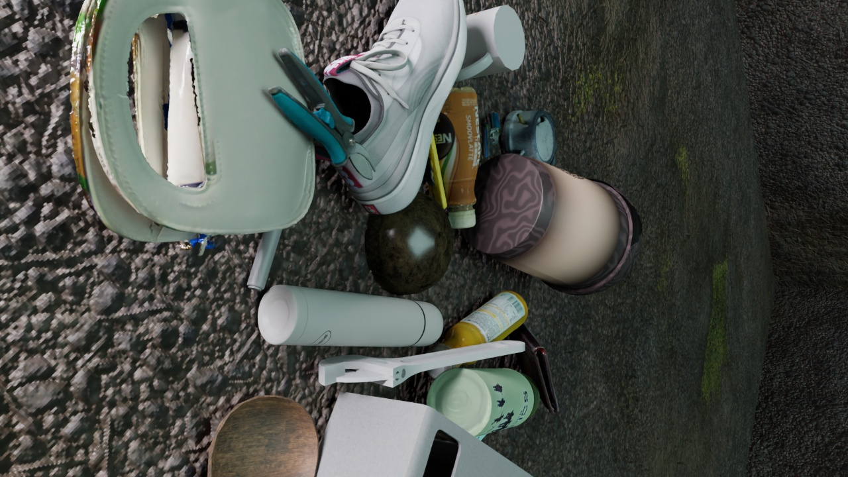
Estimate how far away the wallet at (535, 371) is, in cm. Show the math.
Edge pixels: (518, 327), (557, 411)
Real size across the line of sight ≈ 13.1 cm
Size in pixels = sqrt((557 - 518)^2 + (411 - 327)^2) = 93 px
Focal length ≈ 610 px
Distance from the camera = focal length * real size / size in pixels = 610 * 13.1 / 93 = 85.9 cm
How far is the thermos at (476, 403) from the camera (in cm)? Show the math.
Edge pixels: (426, 403), (539, 403)
Real size across the line of sight ≈ 13.9 cm
Size in pixels = 539 - 426 = 113 px
Distance from the camera = focal length * real size / size in pixels = 610 * 13.9 / 113 = 75.0 cm
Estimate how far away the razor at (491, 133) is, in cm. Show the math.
Edge pixels: (491, 112), (492, 157)
Real size across the line of sight ≈ 5.8 cm
Size in pixels = sqrt((492 - 491)^2 + (157 - 112)^2) = 45 px
Distance from the camera = focal length * real size / size in pixels = 610 * 5.8 / 45 = 78.6 cm
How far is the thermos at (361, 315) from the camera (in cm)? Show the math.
Edge pixels: (257, 314), (442, 320)
Real size across the line of sight ≈ 18.6 cm
Size in pixels = sqrt((442 - 257)^2 + (320 - 314)^2) = 185 px
Distance from the camera = focal length * real size / size in pixels = 610 * 18.6 / 185 = 61.3 cm
